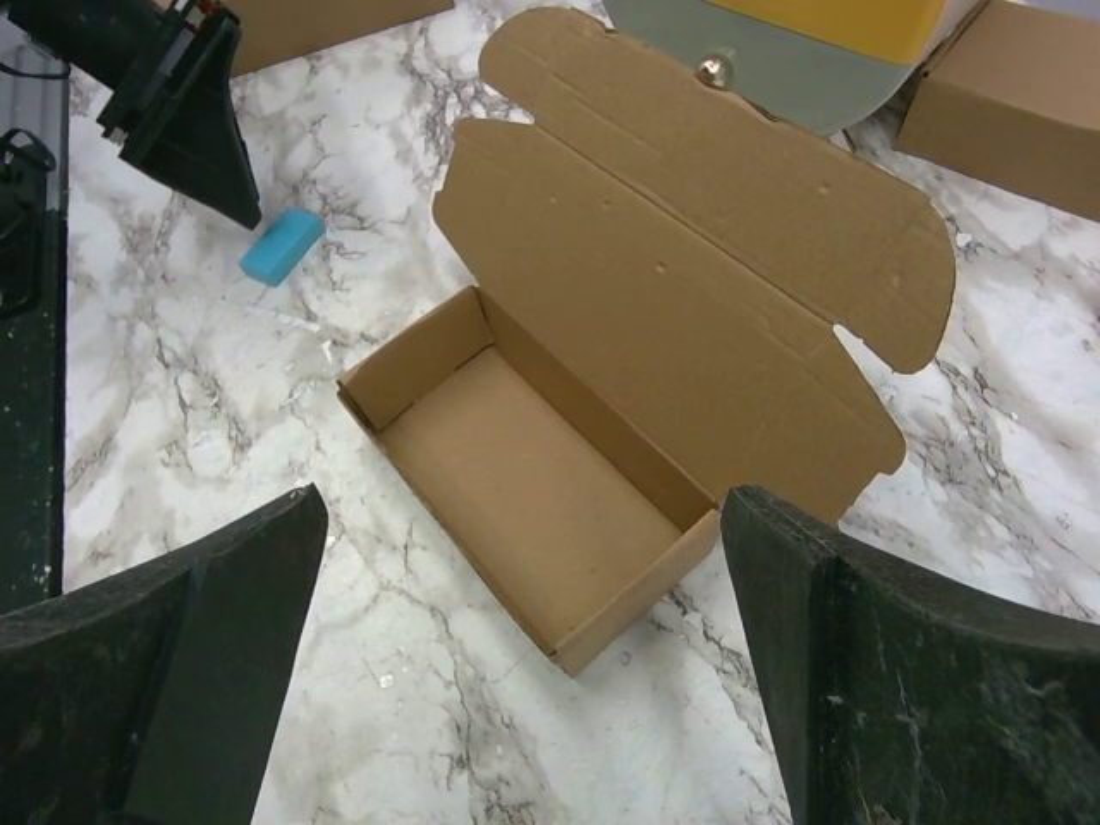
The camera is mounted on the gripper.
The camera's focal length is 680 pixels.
Using the plain brown cardboard paper box seen at (666, 244) as the anchor, say whether the small blue block seen at (287, 239) is right or left of it in the image.
A. left
B. right
Answer:
A
The small blue block seen at (287, 239) stays put while the plain brown cardboard paper box seen at (666, 244) is moved to it. Is that move closer to the camera or farther from the camera?
A. closer
B. farther
Answer:
B
